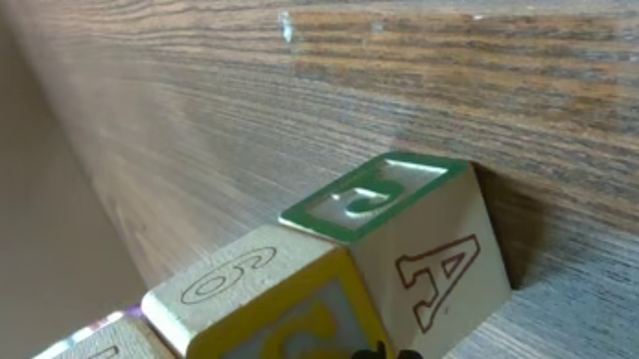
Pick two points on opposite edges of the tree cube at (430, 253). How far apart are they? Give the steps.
Real size ≈ 3.9 cm
Endpoints: (355, 170), (487, 316)
Apparent size = √((487 − 355)² + (316 − 170)²) = 197 px
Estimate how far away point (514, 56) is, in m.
0.09
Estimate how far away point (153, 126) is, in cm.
31.7
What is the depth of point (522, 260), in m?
0.12
